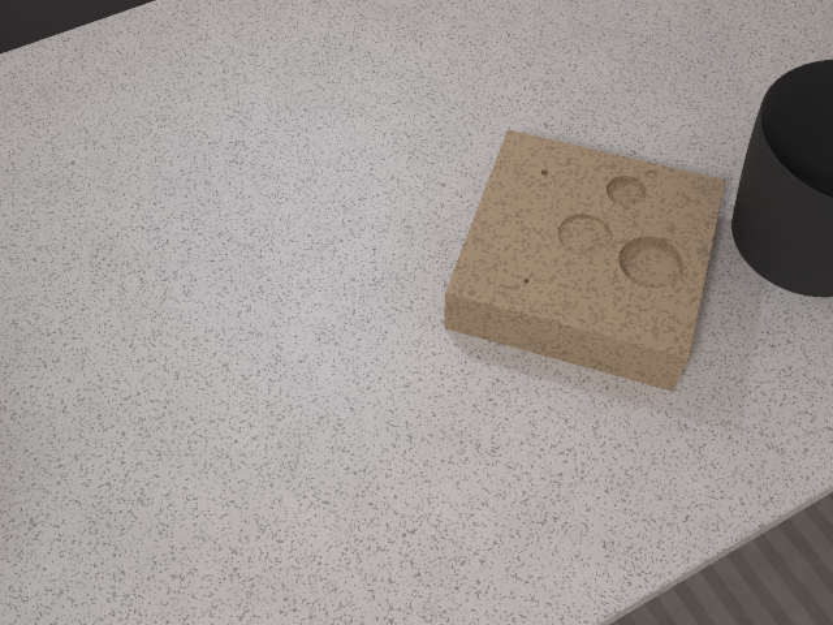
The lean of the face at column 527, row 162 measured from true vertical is 90°.
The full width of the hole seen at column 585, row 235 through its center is 4.7 centimetres.
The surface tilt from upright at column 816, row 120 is 6°.
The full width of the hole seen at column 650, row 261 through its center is 5.4 centimetres.
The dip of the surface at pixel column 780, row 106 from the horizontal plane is 86°.
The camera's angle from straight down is 33°.
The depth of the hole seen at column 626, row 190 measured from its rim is 1.0 centimetres.
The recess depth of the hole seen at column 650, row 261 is 1.2 centimetres.
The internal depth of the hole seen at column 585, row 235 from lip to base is 0.5 centimetres.
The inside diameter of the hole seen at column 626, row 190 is 3.5 centimetres.
